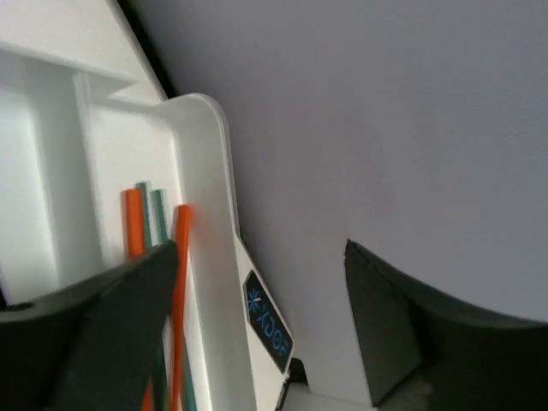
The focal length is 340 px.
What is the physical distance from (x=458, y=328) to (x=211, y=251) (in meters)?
0.160

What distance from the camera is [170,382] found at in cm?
18.2

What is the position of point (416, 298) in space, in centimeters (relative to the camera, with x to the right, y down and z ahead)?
(3.5, 2.2, 8.3)

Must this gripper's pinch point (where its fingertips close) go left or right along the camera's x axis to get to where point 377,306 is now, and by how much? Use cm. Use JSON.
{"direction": "right", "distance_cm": 3.7}

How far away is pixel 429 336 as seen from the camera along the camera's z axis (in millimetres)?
66

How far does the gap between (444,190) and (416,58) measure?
7.4cm

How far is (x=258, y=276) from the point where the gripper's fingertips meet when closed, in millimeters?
139

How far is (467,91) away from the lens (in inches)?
6.05

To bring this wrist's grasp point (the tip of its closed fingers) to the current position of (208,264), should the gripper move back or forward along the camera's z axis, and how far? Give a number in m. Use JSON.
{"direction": "forward", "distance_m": 0.053}

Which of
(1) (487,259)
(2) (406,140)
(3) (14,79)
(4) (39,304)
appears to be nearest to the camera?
(4) (39,304)

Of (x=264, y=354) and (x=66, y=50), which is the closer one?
(x=66, y=50)

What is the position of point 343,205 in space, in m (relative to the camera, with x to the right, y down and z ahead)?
(0.046, -0.004, 0.223)

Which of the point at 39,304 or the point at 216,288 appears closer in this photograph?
the point at 39,304

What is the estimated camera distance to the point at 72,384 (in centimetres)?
7.1

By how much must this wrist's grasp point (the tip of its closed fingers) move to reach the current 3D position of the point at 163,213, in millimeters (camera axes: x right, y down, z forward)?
(-56, -15, 39)

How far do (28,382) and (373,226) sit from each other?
198 mm

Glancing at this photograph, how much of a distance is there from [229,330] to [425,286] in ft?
0.458

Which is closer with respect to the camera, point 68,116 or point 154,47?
point 68,116

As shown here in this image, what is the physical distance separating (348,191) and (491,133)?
0.273 ft

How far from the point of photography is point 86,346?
2.95 inches

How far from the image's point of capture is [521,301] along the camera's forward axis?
210 millimetres

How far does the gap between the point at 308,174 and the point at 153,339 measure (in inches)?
5.52

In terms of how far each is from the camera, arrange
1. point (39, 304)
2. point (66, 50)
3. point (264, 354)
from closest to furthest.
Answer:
point (39, 304) < point (66, 50) < point (264, 354)

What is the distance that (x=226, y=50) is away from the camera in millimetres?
195

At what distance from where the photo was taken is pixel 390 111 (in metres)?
0.175

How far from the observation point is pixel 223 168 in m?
0.190

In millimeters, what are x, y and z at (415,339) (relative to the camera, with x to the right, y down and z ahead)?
(31, 28, 73)
